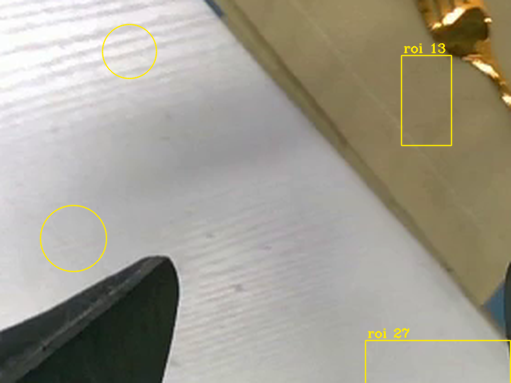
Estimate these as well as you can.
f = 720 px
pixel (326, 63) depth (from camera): 0.280 m
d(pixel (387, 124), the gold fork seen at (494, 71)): 0.052 m
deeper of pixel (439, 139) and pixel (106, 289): pixel (439, 139)
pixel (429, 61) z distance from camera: 0.286 m
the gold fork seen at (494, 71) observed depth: 0.290 m
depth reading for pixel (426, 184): 0.293 m
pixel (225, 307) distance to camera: 0.291 m
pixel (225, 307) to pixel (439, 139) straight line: 0.111 m
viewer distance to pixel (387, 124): 0.287 m
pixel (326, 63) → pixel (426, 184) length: 0.066 m
